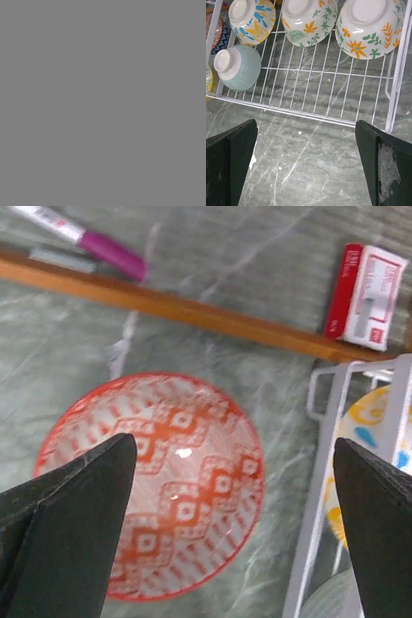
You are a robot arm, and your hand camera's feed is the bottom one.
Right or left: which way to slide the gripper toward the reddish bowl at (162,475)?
Left.
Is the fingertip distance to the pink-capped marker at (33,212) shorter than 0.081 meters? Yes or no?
No.
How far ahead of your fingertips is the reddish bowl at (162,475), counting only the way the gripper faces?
Roughly 47 millimeters.
